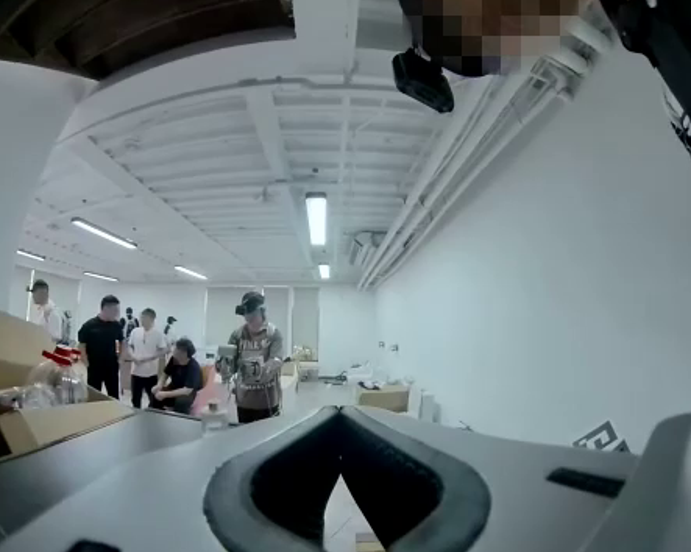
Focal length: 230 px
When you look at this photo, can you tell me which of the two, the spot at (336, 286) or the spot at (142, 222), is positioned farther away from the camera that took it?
the spot at (336, 286)

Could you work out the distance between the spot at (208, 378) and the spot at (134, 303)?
3.04 metres

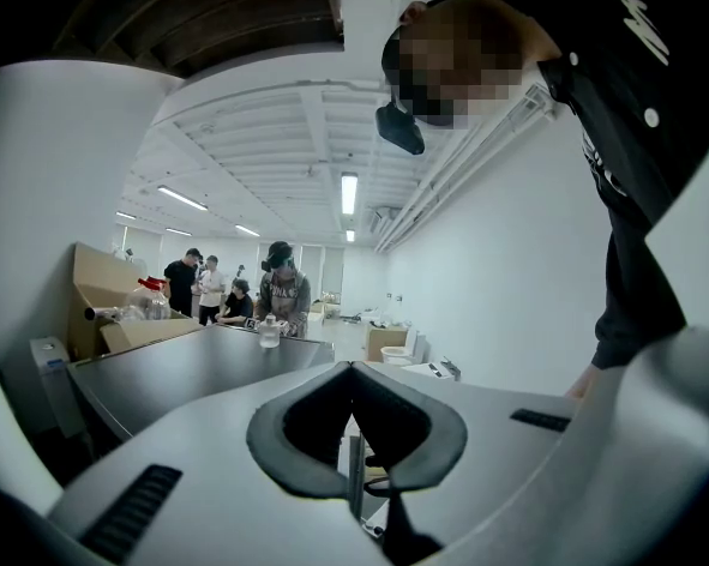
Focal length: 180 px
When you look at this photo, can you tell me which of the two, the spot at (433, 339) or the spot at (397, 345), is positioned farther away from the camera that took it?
the spot at (397, 345)

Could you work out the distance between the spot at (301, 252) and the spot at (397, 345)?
3.43 metres

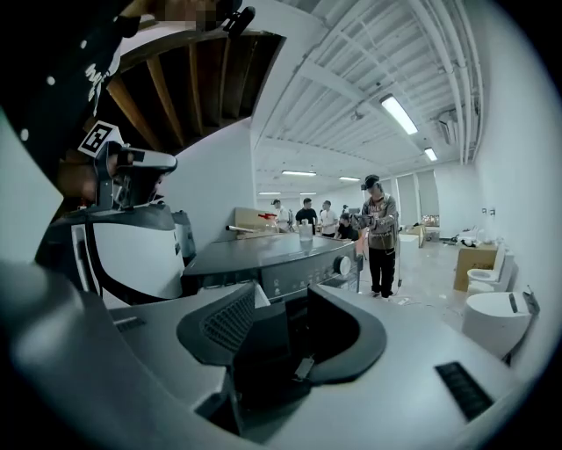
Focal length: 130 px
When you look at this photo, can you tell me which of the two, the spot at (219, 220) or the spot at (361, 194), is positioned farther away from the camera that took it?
the spot at (361, 194)

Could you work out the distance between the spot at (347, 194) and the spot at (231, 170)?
4.81 metres

